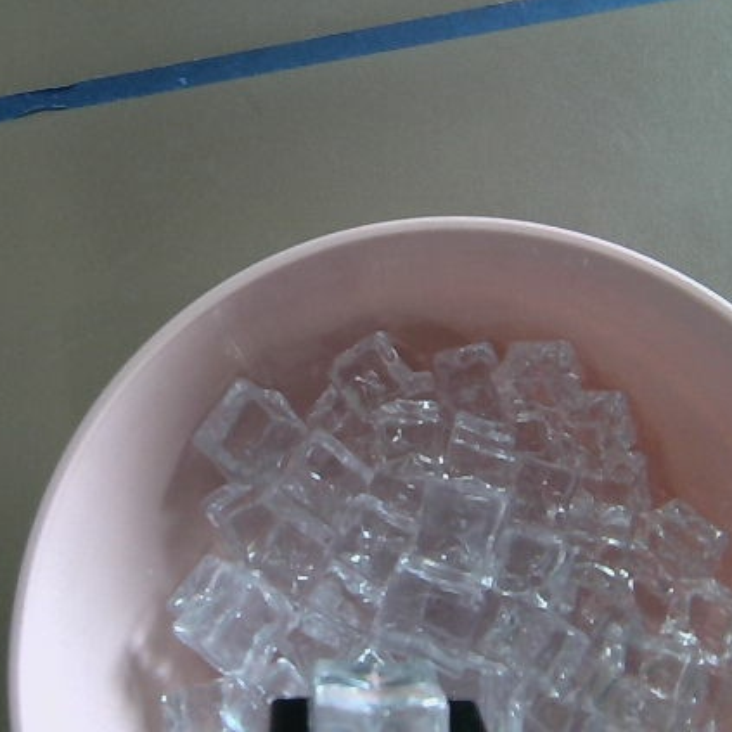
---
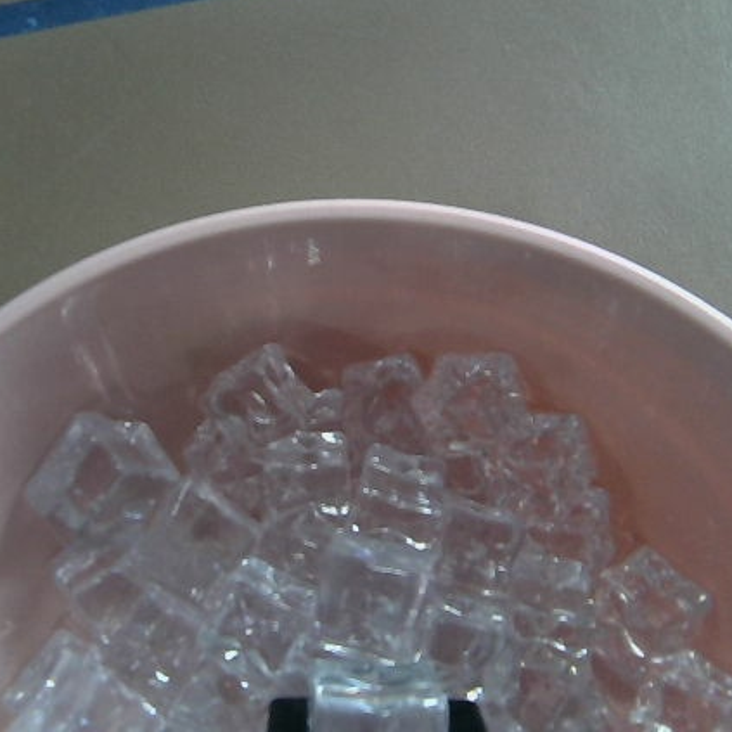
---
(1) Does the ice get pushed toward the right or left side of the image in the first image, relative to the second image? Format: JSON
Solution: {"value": "right"}
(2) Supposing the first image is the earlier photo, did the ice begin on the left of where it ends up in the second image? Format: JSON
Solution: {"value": "no"}
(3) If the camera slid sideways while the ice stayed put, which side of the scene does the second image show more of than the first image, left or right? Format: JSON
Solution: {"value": "right"}
